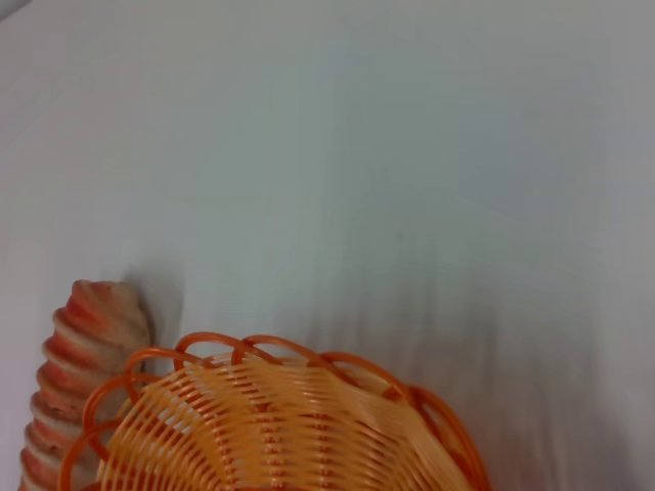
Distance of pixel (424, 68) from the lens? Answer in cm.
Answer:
Estimated at 24.8 cm.
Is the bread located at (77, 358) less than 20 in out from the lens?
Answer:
Yes
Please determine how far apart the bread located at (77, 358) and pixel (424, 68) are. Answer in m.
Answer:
Roughly 0.216 m.
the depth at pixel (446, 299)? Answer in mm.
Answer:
I'd estimate 226 mm.
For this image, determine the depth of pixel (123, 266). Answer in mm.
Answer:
The camera is 359 mm from pixel (123, 266).
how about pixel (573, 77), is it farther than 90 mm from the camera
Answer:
Yes
